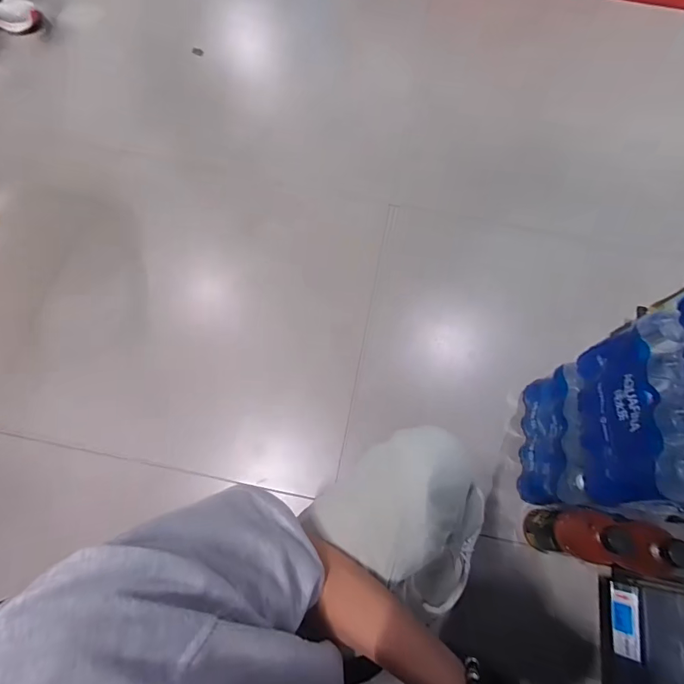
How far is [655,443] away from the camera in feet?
1.768

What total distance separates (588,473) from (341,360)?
0.549 m

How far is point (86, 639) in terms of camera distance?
17.2cm

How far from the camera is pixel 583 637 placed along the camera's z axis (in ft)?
2.490

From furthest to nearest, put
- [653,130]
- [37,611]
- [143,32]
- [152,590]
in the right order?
[143,32] > [653,130] > [152,590] > [37,611]

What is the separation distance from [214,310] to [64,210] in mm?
486

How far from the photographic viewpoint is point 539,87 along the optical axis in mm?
1162

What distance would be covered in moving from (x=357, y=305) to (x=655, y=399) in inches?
25.66

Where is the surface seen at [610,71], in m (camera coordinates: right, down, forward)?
(0.724, -0.728, 1.111)

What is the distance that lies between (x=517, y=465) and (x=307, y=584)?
2.187 feet

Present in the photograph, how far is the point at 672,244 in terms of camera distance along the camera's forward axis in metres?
0.873

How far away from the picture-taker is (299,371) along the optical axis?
3.425 ft

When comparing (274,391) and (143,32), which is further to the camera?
(143,32)

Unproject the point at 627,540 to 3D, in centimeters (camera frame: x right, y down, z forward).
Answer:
(43.9, 30.5, 63.4)

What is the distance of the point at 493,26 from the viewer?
4.279 ft

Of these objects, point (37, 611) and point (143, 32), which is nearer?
point (37, 611)

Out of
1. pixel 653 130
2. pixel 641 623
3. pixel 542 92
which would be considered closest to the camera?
pixel 641 623

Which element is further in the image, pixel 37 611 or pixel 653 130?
pixel 653 130

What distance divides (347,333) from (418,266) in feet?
0.866

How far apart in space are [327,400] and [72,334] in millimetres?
676

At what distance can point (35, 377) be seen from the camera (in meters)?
1.016

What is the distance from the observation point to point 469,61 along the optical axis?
1338 mm

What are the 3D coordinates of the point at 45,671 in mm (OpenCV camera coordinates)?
(-113, 126, 158)
